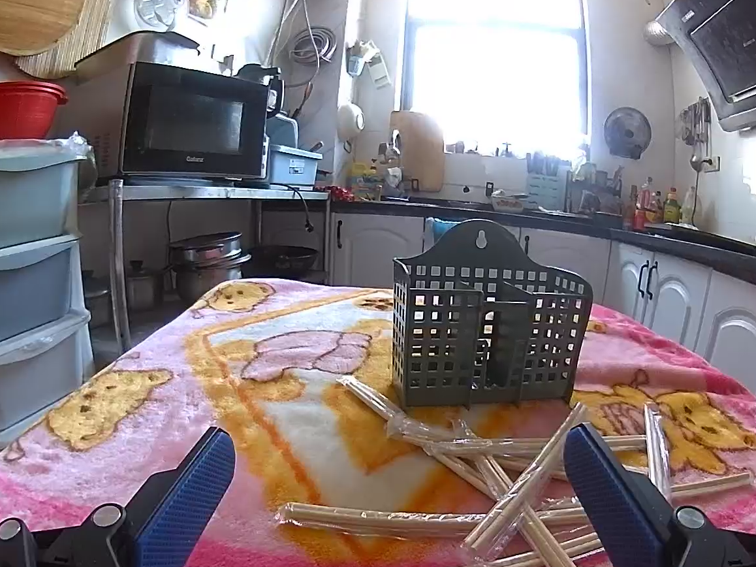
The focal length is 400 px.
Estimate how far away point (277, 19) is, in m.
1.525
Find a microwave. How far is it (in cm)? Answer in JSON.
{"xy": [149, 118], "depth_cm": 66.3}
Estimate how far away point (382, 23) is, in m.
1.948
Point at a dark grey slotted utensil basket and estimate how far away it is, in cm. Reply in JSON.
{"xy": [489, 324], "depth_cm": 33.9}
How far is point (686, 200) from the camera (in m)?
1.503
